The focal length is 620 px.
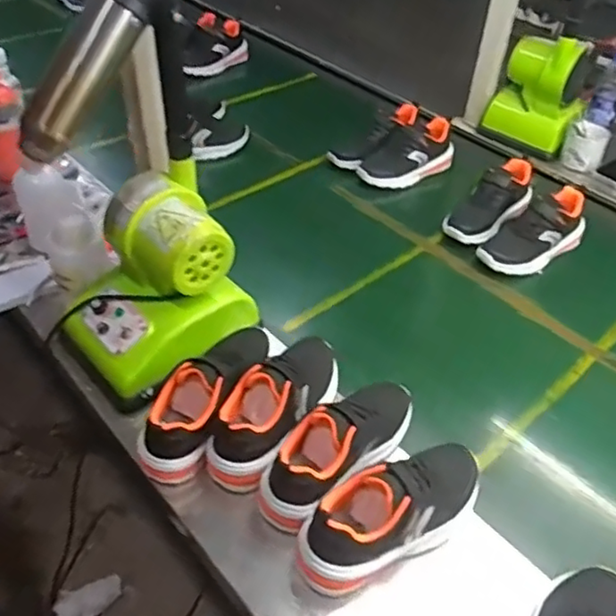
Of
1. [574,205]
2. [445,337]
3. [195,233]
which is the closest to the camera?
[195,233]

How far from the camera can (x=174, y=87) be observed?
761mm

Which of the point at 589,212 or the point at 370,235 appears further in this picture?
the point at 370,235

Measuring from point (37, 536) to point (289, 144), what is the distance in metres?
1.19

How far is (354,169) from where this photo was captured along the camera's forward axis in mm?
1326

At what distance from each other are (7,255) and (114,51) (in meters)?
0.54

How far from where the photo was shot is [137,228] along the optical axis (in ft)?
2.65

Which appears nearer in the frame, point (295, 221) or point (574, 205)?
point (574, 205)

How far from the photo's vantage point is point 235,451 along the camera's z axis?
74.8 centimetres

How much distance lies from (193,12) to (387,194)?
86.9cm

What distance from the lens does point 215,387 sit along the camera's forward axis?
2.447 ft

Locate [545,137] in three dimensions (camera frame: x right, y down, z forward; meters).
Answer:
(0.540, -0.386, 1.385)

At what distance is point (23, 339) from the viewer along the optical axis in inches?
71.82

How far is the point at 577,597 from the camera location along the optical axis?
2.107 ft

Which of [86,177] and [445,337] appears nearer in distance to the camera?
[86,177]

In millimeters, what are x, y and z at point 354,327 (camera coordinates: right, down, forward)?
(118, 48, 1561)

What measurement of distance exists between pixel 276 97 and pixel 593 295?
0.94m

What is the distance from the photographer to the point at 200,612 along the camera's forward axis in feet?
4.49

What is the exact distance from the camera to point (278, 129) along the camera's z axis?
67.70 inches

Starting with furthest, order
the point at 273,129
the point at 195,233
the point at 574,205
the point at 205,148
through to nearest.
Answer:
the point at 273,129, the point at 205,148, the point at 574,205, the point at 195,233

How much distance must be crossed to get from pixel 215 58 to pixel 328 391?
1.19 m

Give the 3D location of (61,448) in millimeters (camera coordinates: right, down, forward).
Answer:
(-641, 364, 1641)

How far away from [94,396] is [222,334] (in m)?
0.19
